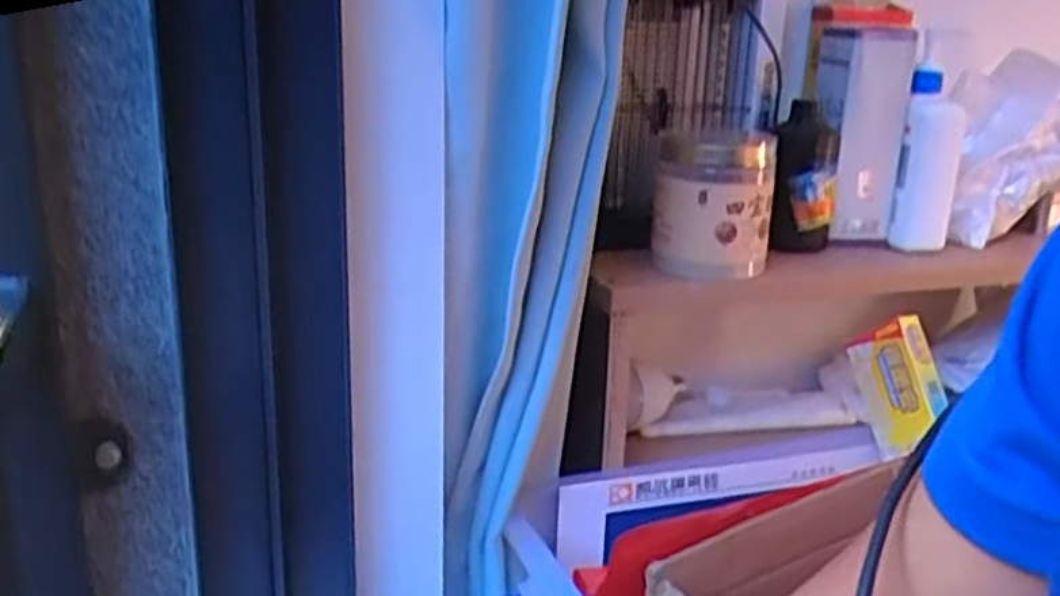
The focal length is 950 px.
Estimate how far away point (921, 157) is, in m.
0.806
